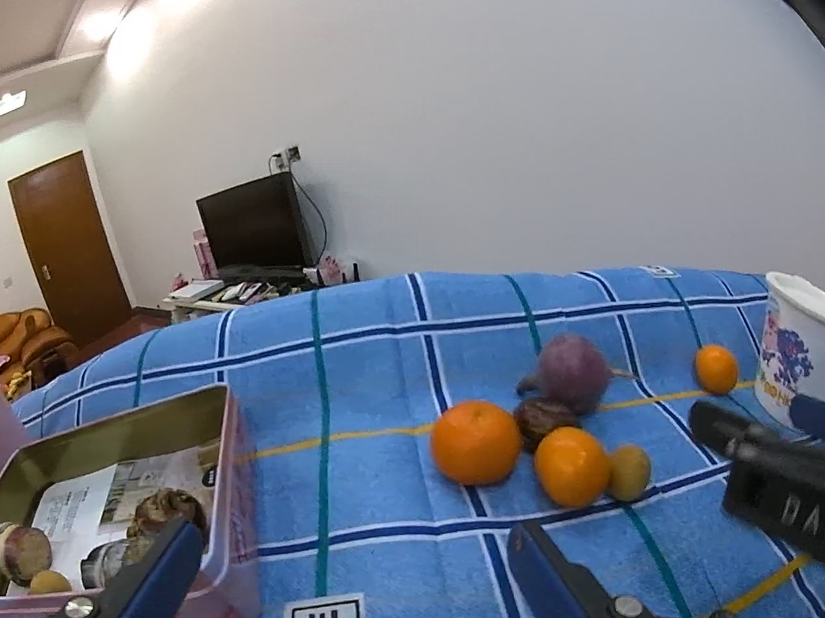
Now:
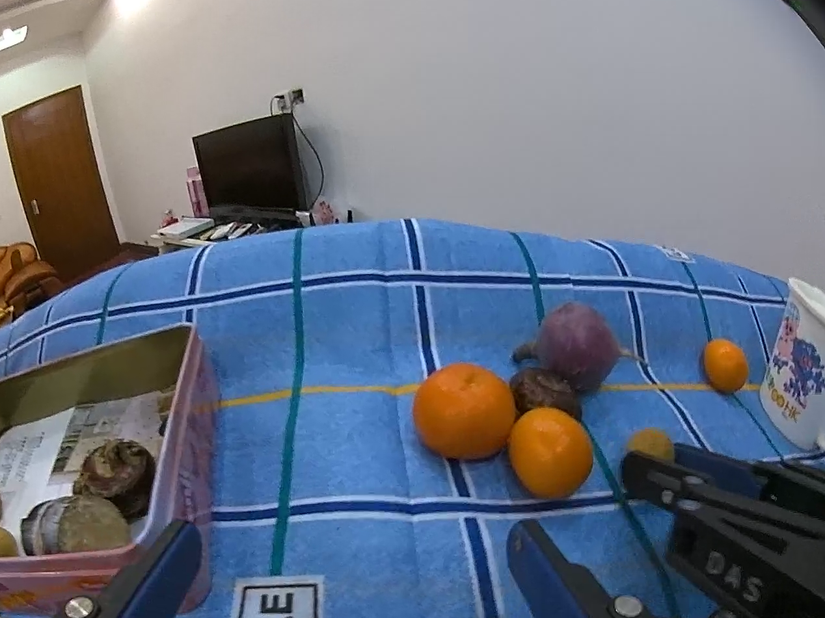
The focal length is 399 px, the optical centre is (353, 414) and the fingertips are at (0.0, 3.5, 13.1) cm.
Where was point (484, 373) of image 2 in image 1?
[489, 407]
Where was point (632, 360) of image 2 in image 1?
[627, 378]
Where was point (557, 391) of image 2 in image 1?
[558, 413]
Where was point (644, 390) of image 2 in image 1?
[640, 404]
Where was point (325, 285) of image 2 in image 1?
[343, 342]
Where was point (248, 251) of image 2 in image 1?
[270, 314]
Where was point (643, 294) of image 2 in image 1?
[631, 315]
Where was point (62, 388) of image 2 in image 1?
[102, 446]
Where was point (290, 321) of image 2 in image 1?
[314, 377]
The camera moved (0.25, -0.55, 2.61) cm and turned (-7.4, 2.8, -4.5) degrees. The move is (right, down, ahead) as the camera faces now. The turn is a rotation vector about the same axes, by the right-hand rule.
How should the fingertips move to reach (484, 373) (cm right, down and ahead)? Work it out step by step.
In image 1: (489, 407)
Lens distortion: too large to triangulate
Depth by eye ~ 17.6 cm
Right of the camera ~ 6.0 cm
Down from the camera ~ -1.9 cm
From the fingertips = (right, down, depth) - fingertips = (6.0, -1.9, 17.6) - (0.0, 3.5, 13.1) = (6.0, -5.4, 4.5) cm
Would the fingertips close on that exact spot? no
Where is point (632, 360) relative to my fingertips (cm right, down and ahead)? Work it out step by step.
In image 1: (627, 378)
Lens distortion: significant, but it mostly cancels in the depth
Corrected for the turn = (627, 378) rotated by (7.4, -2.8, 4.5) degrees = (607, 348)
Shift in x = 607 - 632 = -25 px
Pixels from centre = 607 - 353 = 254 px
Depth = (focal length * move right - pixels from centre * move ahead) / shift = (399 * 0.25 - 254 * 2.61) / (-25) = (99.75 - 662.94) / (-25) = -563.19 / (-25) = 22.5 cm
Right of the camera ~ 19.3 cm
Down from the camera ~ -3.8 cm
From the fingertips = (right, down, depth) - fingertips = (19.3, -3.8, 22.5) - (0.0, 3.5, 13.1) = (19.3, -7.3, 9.4) cm
Would the fingertips close on that exact spot? no
